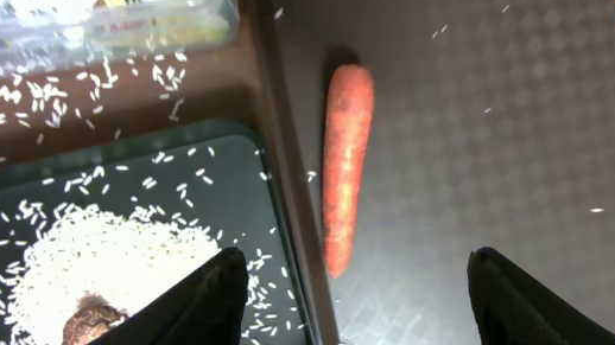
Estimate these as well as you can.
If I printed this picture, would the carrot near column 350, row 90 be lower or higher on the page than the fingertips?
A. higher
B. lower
A
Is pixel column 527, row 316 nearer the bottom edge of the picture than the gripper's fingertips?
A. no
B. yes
B
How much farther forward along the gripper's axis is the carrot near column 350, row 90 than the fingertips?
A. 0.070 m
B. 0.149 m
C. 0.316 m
B
